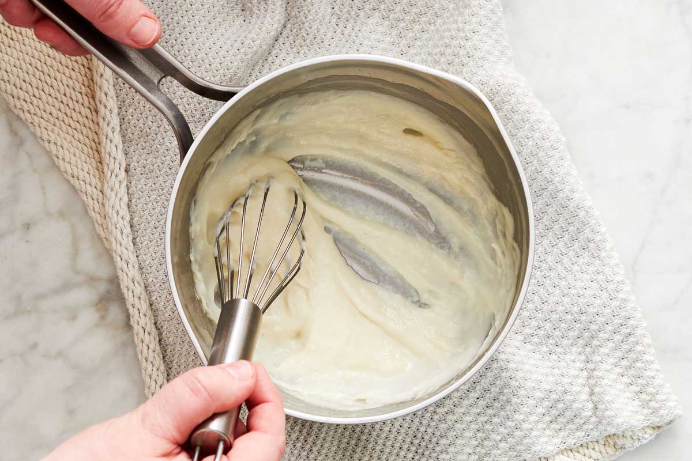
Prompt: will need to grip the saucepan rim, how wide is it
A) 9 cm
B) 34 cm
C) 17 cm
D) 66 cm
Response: C

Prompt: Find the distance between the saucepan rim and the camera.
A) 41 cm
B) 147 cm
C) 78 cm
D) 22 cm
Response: A

